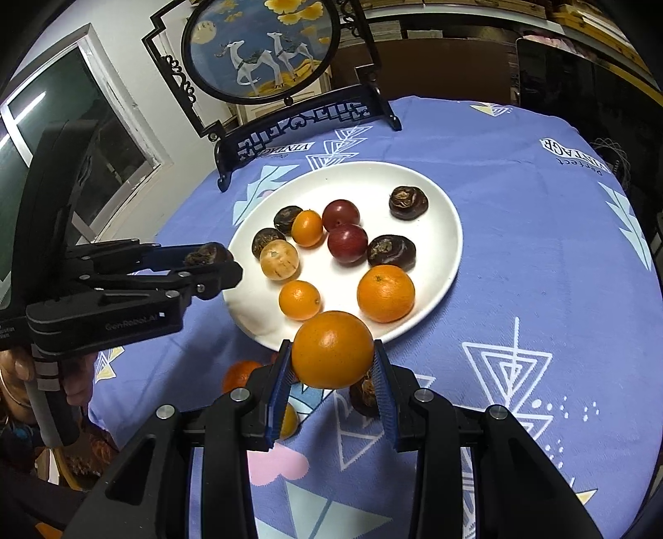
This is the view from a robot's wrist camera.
<question>From this photo, how wide is the orange, in centimetres?</question>
<answer>The width of the orange is 3.5 cm.</answer>
<question>How far from the camera would you say the orange is, in centimetres?</question>
<answer>The orange lies at roughly 9.9 cm from the camera.</answer>
<question>What is the depth value of the white plate, in centimetres?</question>
<answer>The depth of the white plate is 23.9 cm.</answer>
<question>Please determine how far apart the white plate at (439, 216) and the orange at (332, 349) are. [centimetres]</question>
<answer>The distance from the white plate to the orange is 20.1 cm.</answer>
